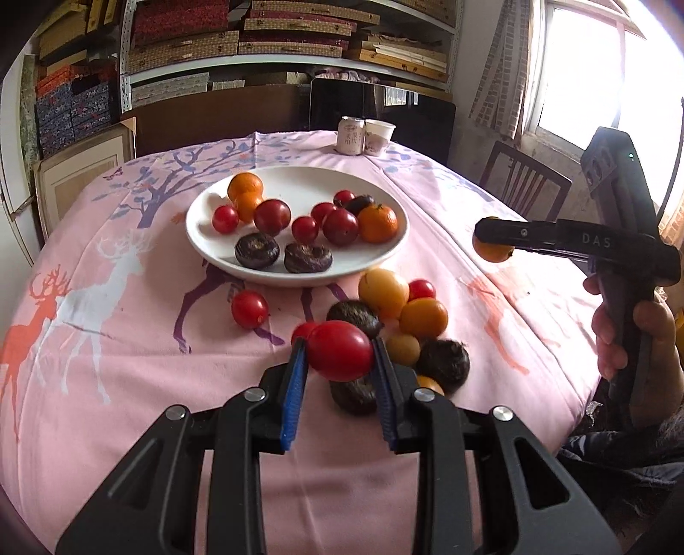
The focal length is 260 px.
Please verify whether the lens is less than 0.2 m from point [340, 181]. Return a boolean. false
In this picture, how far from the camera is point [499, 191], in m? 0.861 m
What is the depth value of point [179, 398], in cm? 14.6 cm
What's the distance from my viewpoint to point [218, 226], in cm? 26.4 cm
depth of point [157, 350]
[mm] 170 mm
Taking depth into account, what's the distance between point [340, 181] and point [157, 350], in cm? 33.0 cm
